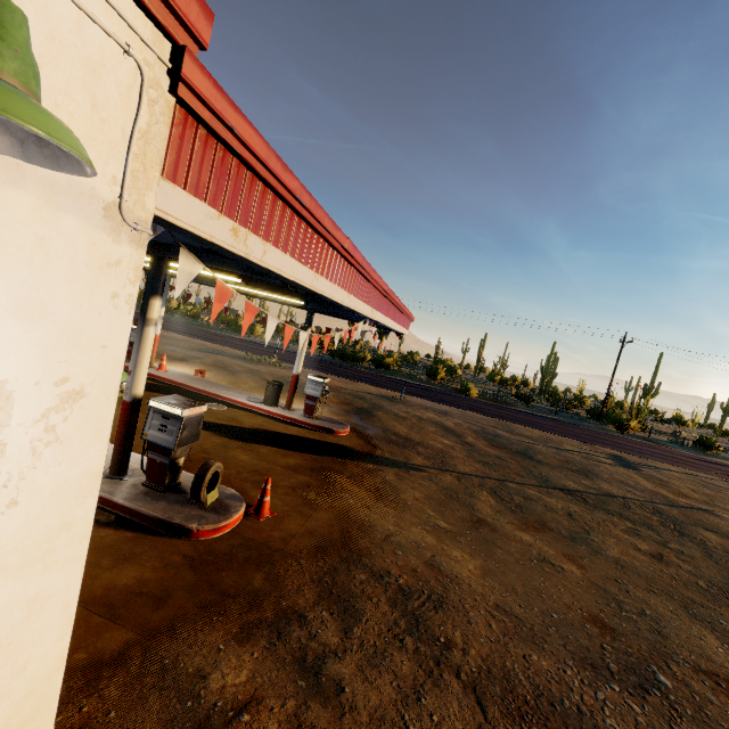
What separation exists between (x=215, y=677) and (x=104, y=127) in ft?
15.1

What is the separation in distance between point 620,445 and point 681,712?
21.6 m

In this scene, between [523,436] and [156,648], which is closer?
[156,648]

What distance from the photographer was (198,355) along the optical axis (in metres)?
20.5

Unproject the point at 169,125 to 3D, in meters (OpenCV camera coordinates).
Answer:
(-1.01, -1.24, 1.89)

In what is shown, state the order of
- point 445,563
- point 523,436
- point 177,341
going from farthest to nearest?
point 177,341, point 523,436, point 445,563

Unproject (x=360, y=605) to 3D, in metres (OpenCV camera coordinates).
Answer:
(-0.06, 3.33, 5.04)

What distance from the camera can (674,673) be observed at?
5160mm

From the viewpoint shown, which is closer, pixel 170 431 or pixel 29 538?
pixel 29 538

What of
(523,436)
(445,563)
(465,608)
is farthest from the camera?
(523,436)

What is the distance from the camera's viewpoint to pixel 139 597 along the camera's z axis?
14.1ft

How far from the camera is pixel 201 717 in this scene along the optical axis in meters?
3.26

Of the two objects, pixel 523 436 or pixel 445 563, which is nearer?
pixel 445 563

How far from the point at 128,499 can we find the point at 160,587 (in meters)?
1.86

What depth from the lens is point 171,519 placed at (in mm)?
5555

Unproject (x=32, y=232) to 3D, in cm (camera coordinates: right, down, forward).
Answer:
(-130, -52, 143)

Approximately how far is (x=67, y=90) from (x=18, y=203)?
1.60 ft

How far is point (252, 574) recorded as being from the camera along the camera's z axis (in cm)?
514

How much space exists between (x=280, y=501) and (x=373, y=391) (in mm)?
14958

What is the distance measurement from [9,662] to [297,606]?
3.53m

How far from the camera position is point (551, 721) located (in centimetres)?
404

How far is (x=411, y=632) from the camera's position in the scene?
15.7 feet

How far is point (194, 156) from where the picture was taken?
2.12 m
